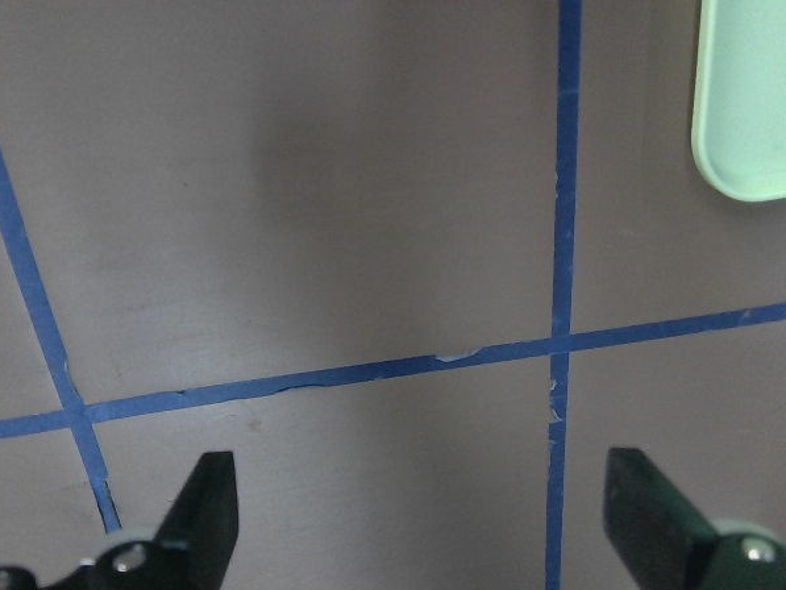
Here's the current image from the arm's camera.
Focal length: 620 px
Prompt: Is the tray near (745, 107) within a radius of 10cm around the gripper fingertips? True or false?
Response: false

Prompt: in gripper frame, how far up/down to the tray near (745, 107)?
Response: 10.5cm up

